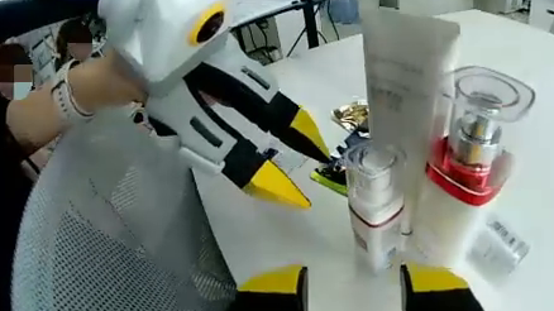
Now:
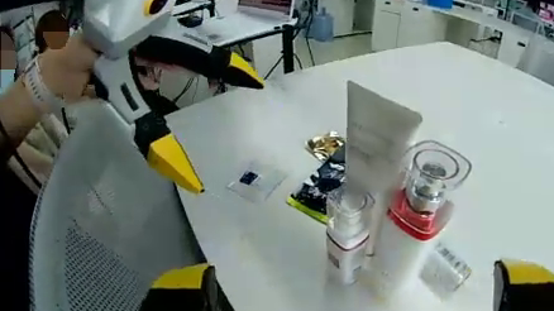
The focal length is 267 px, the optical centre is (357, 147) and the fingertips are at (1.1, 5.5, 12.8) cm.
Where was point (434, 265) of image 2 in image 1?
[485, 243]
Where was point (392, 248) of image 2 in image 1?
[435, 219]
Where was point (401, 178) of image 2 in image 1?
[440, 123]
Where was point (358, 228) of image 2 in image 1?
[388, 194]
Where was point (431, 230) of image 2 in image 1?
[486, 191]
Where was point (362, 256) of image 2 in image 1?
[396, 233]
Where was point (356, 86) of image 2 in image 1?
[373, 11]
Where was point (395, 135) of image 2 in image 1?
[425, 62]
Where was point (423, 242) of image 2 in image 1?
[475, 208]
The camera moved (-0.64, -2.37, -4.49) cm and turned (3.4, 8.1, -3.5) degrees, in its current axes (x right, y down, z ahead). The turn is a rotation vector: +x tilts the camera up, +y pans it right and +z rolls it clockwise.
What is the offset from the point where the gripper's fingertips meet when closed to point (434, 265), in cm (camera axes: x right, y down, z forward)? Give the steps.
Same point in image 1: (485, 243)
Lens distortion: too large to triangulate
Depth by eye ≈ 24.5 cm
Right of the camera ≈ 7.9 cm
Down from the camera ≈ 12.1 cm
From the fingertips = (right, down, depth) − fingertips = (7.9, 12.1, 24.5) − (1.1, 5.5, 12.8) = (6.8, 6.6, 11.7) cm
Between the fingers? no
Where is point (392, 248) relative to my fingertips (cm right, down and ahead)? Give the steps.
Same point in image 1: (435, 219)
Lens distortion: too large to triangulate
Depth by eye ≈ 18.4 cm
Right of the camera ≈ 2.6 cm
Down from the camera ≈ 7.4 cm
From the fingertips = (right, down, depth) − fingertips = (2.6, 7.4, 18.4) − (1.1, 5.5, 12.8) = (1.5, 1.9, 5.6) cm
Between the fingers? no
